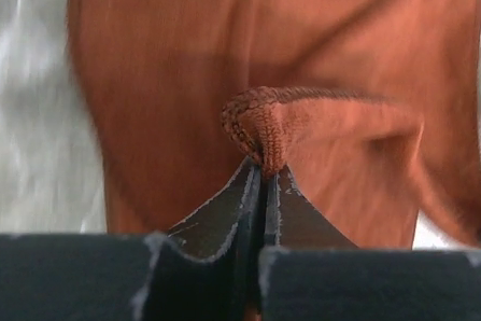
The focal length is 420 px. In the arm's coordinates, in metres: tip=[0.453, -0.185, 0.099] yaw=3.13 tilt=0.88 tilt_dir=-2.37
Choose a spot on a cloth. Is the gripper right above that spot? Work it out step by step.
Cloth: at (185, 23)
Where the gripper would land: (189, 122)
Gap right in the image: about 0.006 m
Gap up in the image: about 0.043 m
Image right, in the arm's axes = (cos(yaw), sin(yaw)) = (cos(3.13), sin(3.13)) = (-1.000, 0.012)
Image up, in the arm's axes = (-sin(yaw), cos(yaw)) = (-0.012, -1.000)
Move = gap right * image right + gap up * image up = 0.006 * (-1.000, 0.012) + 0.043 * (-0.012, -1.000) = (-0.007, -0.043) m
Goal = tip + move = (0.453, -0.185) + (-0.007, -0.043) = (0.446, -0.228) m
Distance to move = sqrt((-0.007)^2 + (-0.043)^2) = 0.044 m
Lined up (within 0.02 m)? 0.044 >= 0.02, so no
